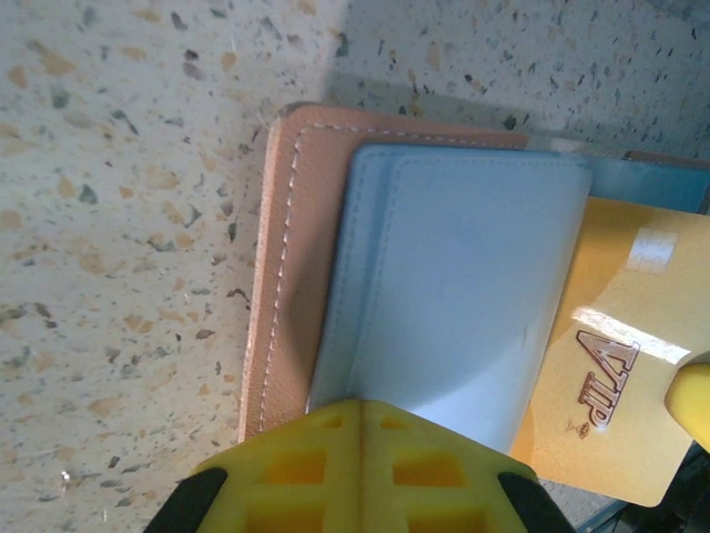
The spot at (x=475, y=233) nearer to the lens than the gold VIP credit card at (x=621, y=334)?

Yes.

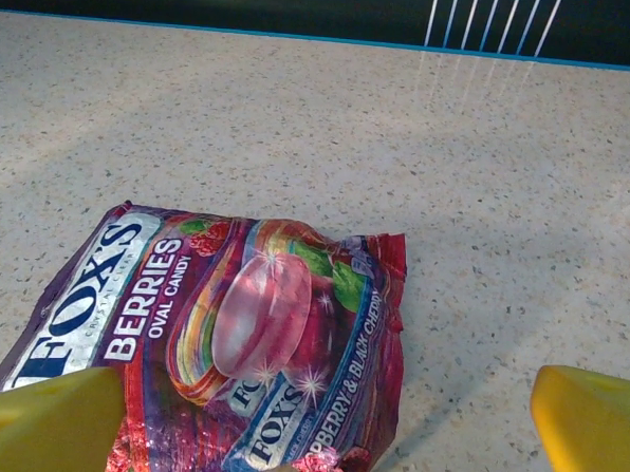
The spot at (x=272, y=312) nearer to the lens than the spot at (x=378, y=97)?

Yes.

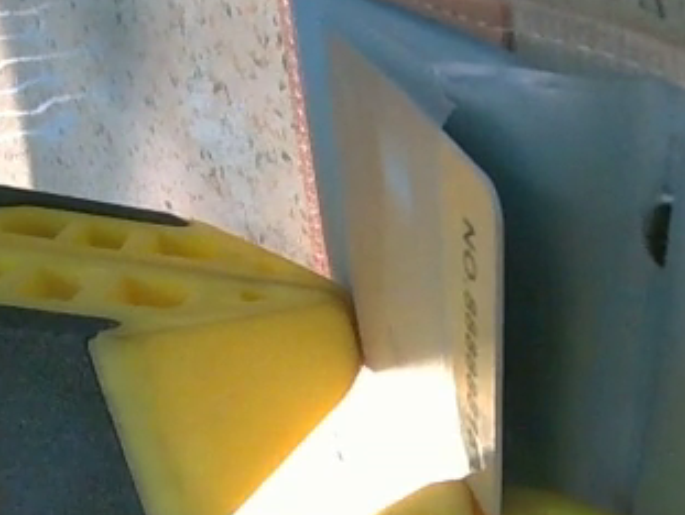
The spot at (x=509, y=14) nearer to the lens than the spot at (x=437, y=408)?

Yes.

